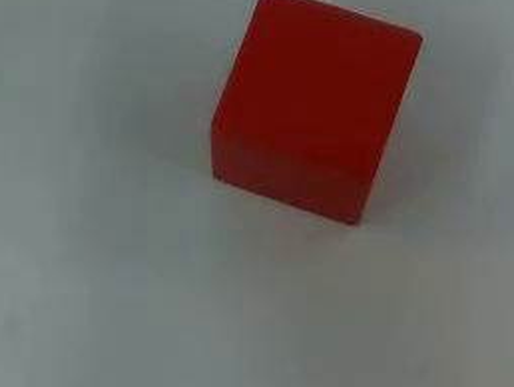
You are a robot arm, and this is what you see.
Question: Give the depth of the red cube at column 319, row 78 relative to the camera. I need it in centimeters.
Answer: Seen from the camera, the red cube at column 319, row 78 lies at a depth of 34.5 centimeters.

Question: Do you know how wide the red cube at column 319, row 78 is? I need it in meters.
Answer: Side to side, the width of the red cube at column 319, row 78 is about 0.047 meters.

